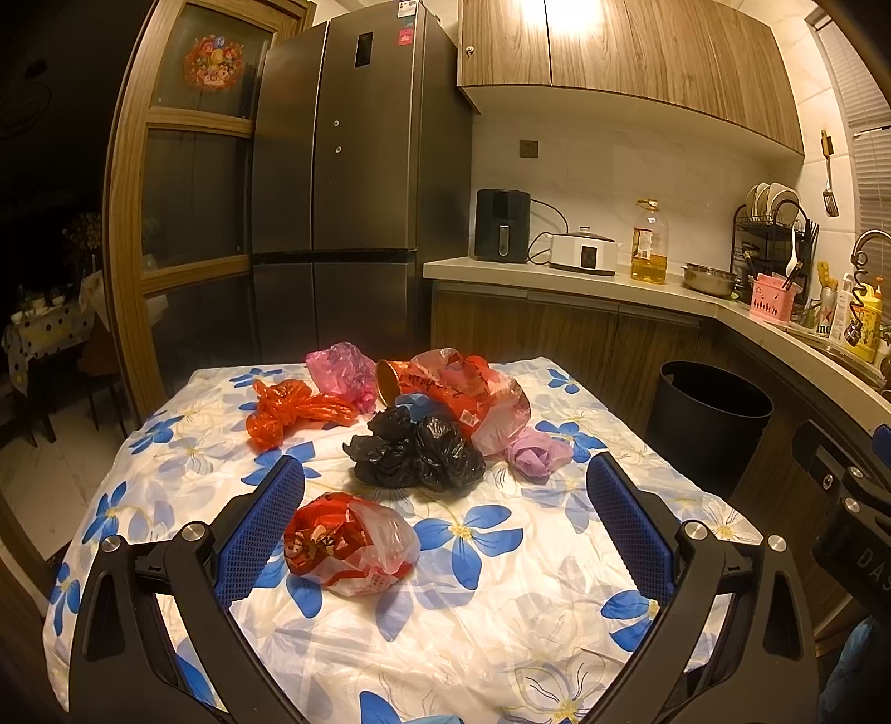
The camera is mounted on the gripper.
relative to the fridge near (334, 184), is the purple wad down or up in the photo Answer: down
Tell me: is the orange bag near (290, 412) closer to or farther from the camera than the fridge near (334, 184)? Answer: closer
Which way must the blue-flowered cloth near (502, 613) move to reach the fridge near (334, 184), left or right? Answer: left
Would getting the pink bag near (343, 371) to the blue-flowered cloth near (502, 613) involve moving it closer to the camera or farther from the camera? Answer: closer
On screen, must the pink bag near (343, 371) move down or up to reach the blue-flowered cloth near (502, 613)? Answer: down
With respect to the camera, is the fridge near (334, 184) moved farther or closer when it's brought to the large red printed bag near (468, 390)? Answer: closer
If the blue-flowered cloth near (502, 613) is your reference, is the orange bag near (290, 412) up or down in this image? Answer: up
